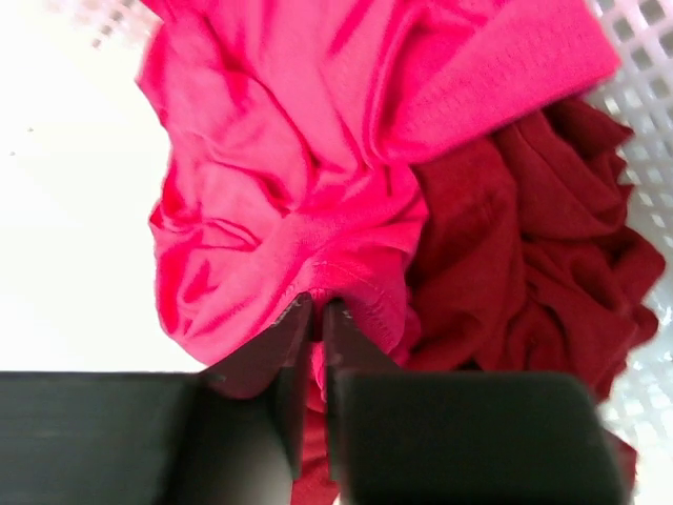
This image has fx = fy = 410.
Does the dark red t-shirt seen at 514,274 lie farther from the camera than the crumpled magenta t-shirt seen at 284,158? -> Nope.
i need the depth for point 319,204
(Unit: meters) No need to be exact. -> 0.16 m.
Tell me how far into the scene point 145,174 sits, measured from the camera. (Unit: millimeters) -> 290 mm.
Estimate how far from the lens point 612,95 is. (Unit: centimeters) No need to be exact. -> 14 cm.
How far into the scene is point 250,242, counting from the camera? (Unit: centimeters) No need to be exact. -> 18 cm.
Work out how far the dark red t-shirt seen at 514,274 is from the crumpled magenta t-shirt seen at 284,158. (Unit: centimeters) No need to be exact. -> 10 cm.
